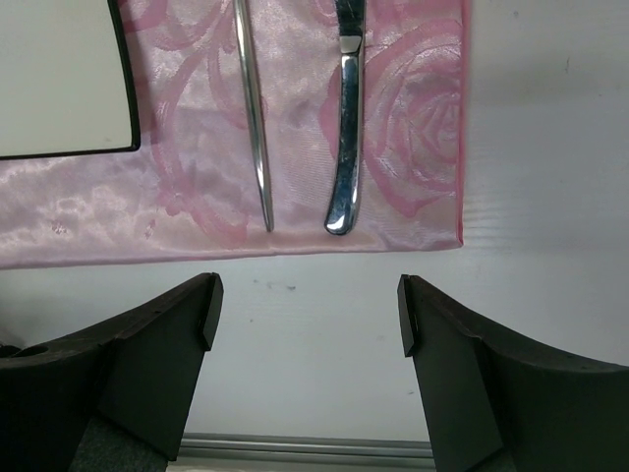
What's the depth to the spoon at pixel column 254, row 118 in mm? No need to be exact. Say it as you would aloud.
Two hundred nineteen millimetres
Give the 3D distance separating the spoon at pixel column 254, row 118 and point column 495, row 162. In mm, please. No need to be exact. Say it as you would aloud.
One hundred forty-one millimetres
Work out how far point column 518, row 159 is from the camera's viewpoint. In mm, please. No need to be exact. Say it as you would aloud.
Two hundred eighteen millimetres
Depth estimate for point column 172, row 35, please. In mm, please. No need to be exact. Say it as you would aloud.
Two hundred three millimetres
Distance between point column 172, row 35 and point column 518, row 159 please
In mm, please. No need to be exact. Say it as you would aloud.
Two hundred two millimetres
